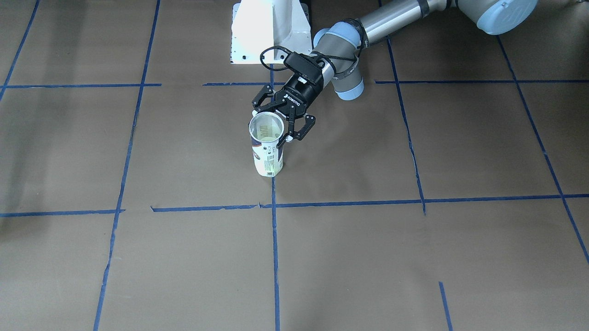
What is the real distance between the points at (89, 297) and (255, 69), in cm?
75.8
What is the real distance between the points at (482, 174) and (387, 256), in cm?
37.5
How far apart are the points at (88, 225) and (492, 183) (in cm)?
107.7
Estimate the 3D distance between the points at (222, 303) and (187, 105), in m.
0.567
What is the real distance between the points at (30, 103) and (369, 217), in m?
1.021
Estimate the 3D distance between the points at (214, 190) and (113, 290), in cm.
32.3
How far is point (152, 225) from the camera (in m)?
0.804
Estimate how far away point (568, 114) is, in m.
1.008
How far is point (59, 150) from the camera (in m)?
0.874
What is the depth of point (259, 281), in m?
0.757
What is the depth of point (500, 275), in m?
0.784
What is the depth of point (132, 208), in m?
0.818
